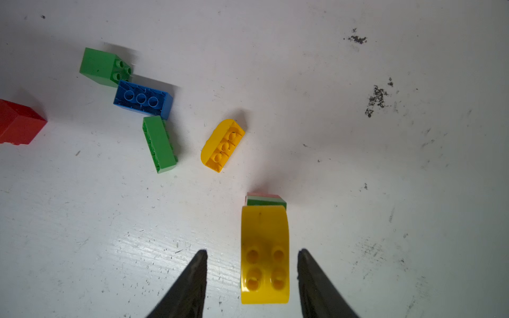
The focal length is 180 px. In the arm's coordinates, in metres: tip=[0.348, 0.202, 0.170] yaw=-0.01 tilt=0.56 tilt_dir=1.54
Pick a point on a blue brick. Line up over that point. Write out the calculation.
Blue brick: pixel (142, 100)
Going straight down, the gripper lands at: (254, 245)
Offset right in the picture ≈ -0.150 m
Offset up in the picture ≈ 0.136 m
Picture right, in the arm's axes = (cos(yaw), sin(yaw)) = (cos(-0.01), sin(-0.01)) = (1.000, -0.010)
Picture up, in the arm's axes = (-sin(yaw), cos(yaw)) = (0.010, 1.000)
Move = offset right × picture right + offset up × picture up = -0.150 × (1.000, -0.010) + 0.136 × (0.010, 1.000) = (-0.149, 0.138) m
New position = tip + move = (0.348, 0.202) + (-0.149, 0.138) = (0.199, 0.340) m
Distance to move = √((-0.149)² + 0.138²) = 0.203 m
Lined up already (within 0.02 m)? 0.203 ≥ 0.02, so no
